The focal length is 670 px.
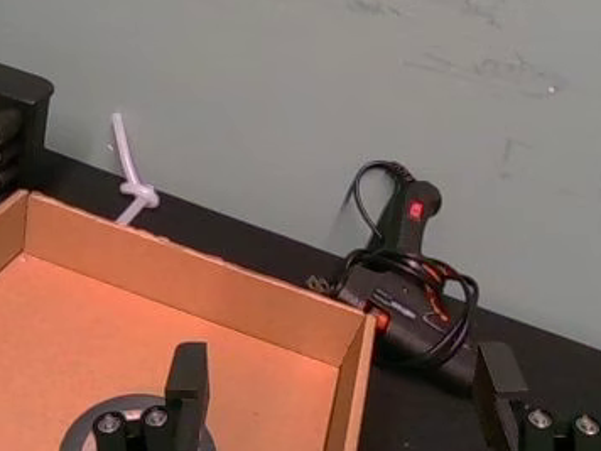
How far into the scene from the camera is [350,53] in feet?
1.301

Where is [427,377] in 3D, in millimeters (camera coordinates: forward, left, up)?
(372, -70, -83)

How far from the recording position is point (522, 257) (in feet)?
1.446

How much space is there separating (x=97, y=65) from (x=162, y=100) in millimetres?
50

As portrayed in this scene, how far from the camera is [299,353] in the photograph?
0.369 meters

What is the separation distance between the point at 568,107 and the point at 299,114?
0.164 meters

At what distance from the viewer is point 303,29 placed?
0.396 meters

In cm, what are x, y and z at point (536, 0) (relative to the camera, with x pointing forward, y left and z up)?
(36.3, -13.4, 12.8)

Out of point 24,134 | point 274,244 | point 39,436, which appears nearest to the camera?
point 39,436

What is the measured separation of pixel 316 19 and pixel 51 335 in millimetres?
228

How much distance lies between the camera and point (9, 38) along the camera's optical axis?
44.6cm

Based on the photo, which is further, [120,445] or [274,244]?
[274,244]

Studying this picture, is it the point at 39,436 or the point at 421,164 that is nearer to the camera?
the point at 39,436

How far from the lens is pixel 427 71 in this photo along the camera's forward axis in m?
0.393

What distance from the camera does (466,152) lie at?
1.356 ft

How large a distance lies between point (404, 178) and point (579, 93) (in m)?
0.117

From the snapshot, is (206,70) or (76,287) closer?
(76,287)

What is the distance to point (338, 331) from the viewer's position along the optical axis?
1.174ft

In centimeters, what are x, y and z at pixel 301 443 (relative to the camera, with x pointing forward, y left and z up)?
(32.1, -0.1, -10.1)

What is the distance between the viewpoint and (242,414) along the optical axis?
0.326 m

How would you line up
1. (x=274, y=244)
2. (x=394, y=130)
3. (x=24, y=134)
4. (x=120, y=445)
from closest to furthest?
(x=120, y=445), (x=24, y=134), (x=394, y=130), (x=274, y=244)

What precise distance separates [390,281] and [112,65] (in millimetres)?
231

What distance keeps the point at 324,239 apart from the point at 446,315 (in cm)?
10.9
